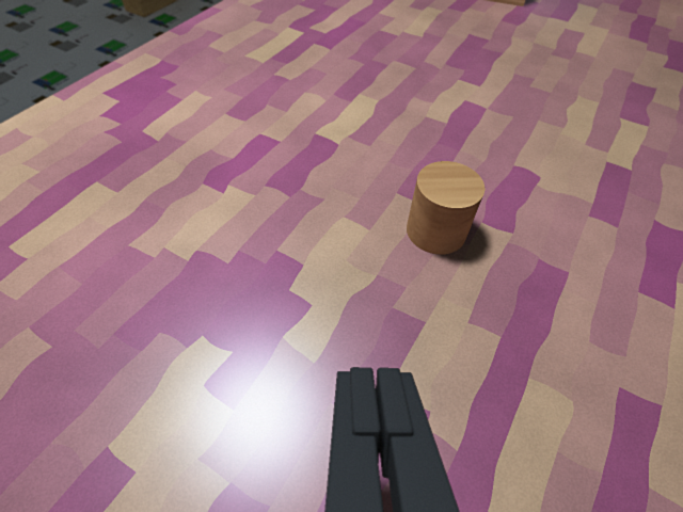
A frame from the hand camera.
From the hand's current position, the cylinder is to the right.
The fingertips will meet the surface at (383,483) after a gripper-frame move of 0 cm to the right, 4 cm down and 1 cm forward.
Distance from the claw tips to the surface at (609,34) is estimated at 32 cm.
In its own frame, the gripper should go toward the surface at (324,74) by 2 cm to the left and 8 cm up.
